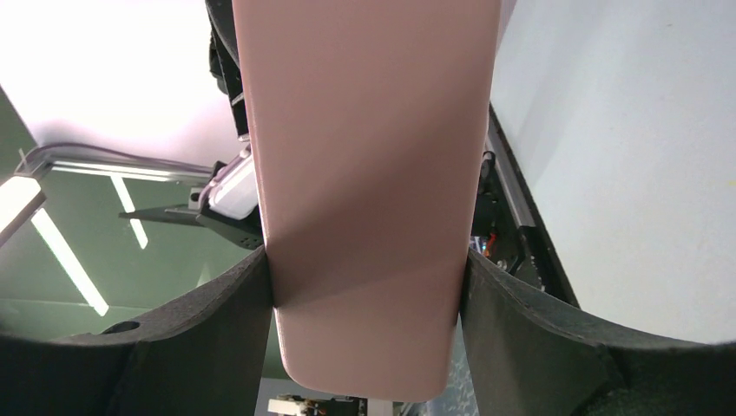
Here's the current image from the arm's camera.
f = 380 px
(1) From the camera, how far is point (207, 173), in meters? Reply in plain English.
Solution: The depth of point (207, 173) is 0.883 m.
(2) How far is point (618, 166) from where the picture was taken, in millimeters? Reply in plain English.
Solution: Seen from the camera, point (618, 166) lies at a depth of 321 mm.
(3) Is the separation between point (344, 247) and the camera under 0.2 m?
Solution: Yep
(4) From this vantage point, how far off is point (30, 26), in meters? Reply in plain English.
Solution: The distance from the camera to point (30, 26) is 0.665 m.
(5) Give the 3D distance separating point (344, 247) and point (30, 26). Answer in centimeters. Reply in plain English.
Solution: Straight-line distance, point (344, 247) to point (30, 26): 87.9 cm.
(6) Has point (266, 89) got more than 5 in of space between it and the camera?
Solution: Nope
